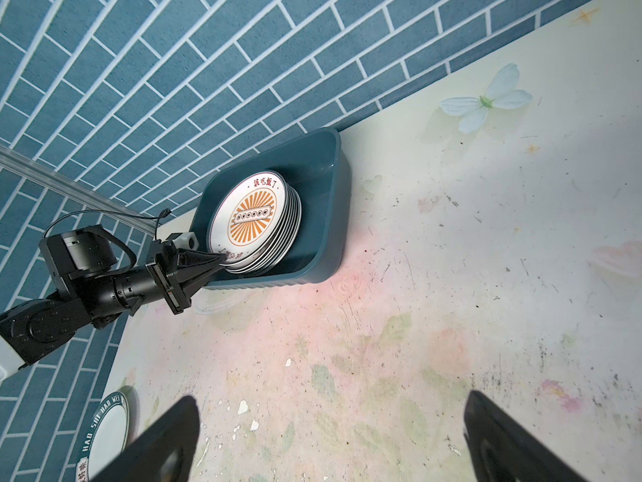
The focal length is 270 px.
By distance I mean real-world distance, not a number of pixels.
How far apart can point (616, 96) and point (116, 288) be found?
65.9 centimetres

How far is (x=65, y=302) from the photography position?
34.5 cm

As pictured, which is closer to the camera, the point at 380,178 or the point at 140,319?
the point at 380,178

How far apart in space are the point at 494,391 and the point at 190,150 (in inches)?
27.14

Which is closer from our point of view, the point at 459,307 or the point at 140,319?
the point at 459,307

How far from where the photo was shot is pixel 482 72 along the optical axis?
1.363 ft

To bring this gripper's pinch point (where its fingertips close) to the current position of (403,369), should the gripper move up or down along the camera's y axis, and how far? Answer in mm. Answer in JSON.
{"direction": "down", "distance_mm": 85}

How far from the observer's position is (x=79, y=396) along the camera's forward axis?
65.5cm

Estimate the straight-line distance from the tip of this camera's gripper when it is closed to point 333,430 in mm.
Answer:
280

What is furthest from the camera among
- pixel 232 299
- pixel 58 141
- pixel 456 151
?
pixel 58 141

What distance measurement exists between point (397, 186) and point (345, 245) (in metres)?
0.115

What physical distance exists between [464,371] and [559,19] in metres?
0.465

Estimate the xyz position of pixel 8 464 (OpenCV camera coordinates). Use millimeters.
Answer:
(-631, 421, 542)

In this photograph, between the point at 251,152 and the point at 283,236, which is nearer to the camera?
the point at 283,236

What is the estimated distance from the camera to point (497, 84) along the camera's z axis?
1.289ft

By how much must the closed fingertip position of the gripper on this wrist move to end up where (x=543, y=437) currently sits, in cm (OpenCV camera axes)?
(19.2, 10.5, 13.1)

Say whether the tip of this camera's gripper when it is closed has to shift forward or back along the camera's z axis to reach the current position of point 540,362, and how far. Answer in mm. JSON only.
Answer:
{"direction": "forward", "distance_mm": 152}

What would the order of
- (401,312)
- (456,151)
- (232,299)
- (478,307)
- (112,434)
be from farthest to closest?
(112,434) > (232,299) > (456,151) > (401,312) > (478,307)

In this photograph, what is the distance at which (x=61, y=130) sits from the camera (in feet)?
1.981

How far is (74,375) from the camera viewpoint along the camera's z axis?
658mm

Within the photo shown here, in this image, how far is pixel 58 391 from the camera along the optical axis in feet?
2.062

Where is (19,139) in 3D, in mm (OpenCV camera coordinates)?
(-672, -212, 630)

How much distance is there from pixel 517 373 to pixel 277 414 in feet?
0.974

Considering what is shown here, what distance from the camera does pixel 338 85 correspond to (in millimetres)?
501

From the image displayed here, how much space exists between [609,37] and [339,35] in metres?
0.344

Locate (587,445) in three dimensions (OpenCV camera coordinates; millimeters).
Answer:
(216, 155, 208)

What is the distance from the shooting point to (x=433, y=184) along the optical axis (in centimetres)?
38.2
